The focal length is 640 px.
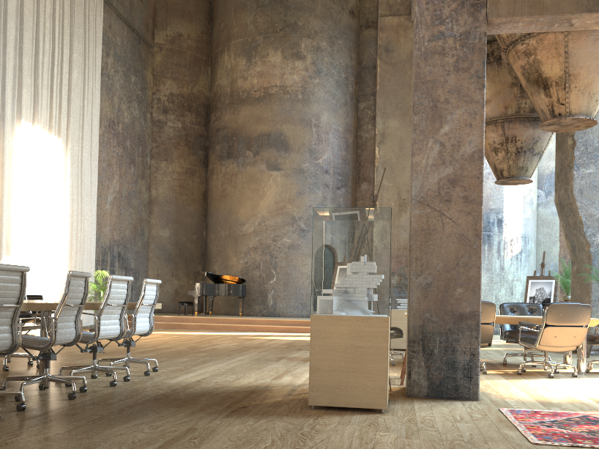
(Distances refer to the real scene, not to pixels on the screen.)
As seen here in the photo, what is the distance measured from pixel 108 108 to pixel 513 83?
1042cm

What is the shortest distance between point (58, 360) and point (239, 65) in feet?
47.6

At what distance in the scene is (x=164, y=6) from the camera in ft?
70.6

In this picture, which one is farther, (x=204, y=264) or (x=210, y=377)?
(x=204, y=264)

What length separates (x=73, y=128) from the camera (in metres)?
15.6

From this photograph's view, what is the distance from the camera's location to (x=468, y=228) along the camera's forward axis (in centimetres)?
569

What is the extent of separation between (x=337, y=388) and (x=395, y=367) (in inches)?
144

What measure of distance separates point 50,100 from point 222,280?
22.9ft

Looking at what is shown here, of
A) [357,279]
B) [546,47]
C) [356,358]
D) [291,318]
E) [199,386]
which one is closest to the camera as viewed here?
[356,358]

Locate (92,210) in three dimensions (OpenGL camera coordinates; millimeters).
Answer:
(-5272, 350, -16356)

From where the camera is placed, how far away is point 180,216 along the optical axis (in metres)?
21.1

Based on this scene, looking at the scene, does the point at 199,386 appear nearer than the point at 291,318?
Yes

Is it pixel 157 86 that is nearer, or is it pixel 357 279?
pixel 157 86

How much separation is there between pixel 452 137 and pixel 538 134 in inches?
372

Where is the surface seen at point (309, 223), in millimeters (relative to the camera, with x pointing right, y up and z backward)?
(299, 7, -19857)

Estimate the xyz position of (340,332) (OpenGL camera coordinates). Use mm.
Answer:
(308, -816, -4832)

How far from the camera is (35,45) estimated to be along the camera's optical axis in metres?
14.1

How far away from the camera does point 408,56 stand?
42.9 feet

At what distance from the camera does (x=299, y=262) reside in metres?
19.6

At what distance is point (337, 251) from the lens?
167ft

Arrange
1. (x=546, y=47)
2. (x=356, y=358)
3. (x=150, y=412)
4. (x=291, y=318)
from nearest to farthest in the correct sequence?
(x=150, y=412)
(x=356, y=358)
(x=546, y=47)
(x=291, y=318)

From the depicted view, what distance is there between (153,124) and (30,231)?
814 centimetres

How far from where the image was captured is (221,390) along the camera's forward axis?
5.70 metres
